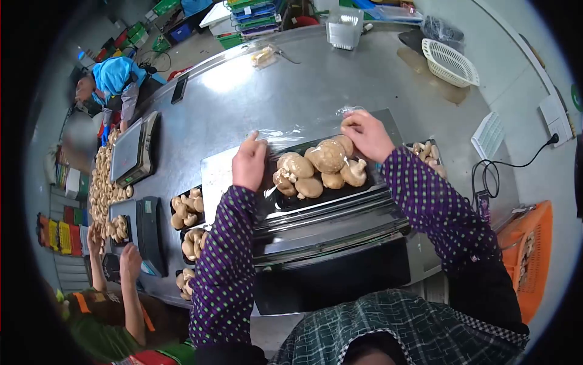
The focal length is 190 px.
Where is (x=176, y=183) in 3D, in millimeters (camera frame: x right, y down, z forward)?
(-520, 28, 614)

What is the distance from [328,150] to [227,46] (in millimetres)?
2414

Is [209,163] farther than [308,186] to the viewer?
Yes

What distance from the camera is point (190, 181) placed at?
0.604m

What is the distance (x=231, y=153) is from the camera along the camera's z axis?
432 mm

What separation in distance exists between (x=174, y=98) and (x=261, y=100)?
20.78 inches

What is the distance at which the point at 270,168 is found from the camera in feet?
1.238

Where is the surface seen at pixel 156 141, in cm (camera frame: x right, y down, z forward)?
(-71.4, -16.7, 65.7)

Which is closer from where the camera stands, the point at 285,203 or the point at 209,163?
the point at 285,203

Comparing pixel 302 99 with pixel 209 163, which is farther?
pixel 302 99

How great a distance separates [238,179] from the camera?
323 millimetres

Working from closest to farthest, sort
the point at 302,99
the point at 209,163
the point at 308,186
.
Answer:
the point at 308,186 → the point at 209,163 → the point at 302,99

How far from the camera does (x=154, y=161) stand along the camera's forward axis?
2.106 ft

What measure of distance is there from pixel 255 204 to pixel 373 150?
23.6cm

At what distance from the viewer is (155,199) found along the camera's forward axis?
59.9 centimetres

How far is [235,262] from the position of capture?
29.1cm

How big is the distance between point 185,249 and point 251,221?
364 millimetres

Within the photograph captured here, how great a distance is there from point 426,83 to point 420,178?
608mm

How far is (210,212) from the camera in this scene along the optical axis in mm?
386

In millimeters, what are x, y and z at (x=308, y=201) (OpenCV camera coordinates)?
(3, 47, 358)

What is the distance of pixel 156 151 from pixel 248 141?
0.657 meters

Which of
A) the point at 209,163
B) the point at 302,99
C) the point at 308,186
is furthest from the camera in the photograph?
the point at 302,99

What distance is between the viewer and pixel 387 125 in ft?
1.289
